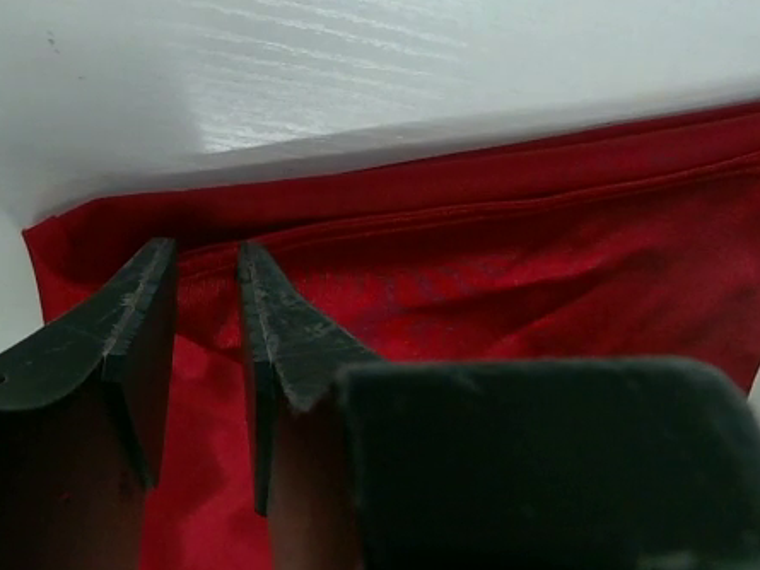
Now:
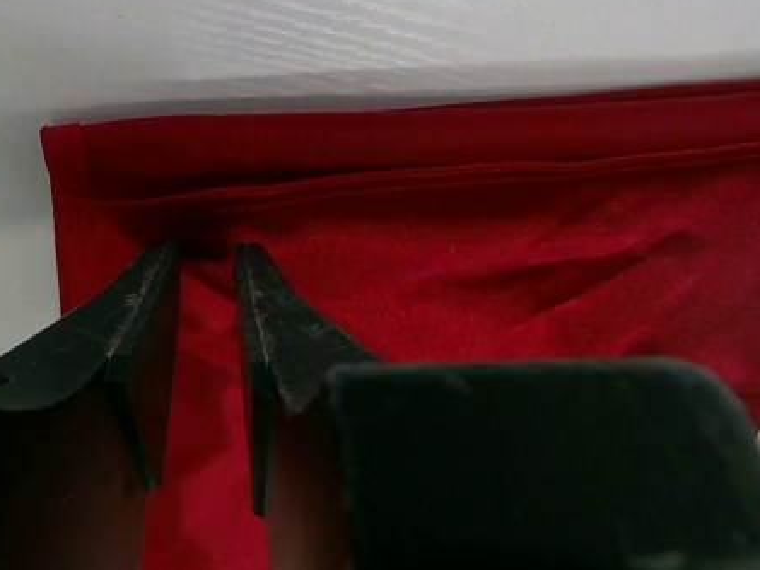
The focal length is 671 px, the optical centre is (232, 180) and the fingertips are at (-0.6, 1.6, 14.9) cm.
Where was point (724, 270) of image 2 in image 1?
[693, 281]
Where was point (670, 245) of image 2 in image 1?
[638, 263]
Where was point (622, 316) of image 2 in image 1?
[594, 330]
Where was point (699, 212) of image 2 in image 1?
[664, 231]
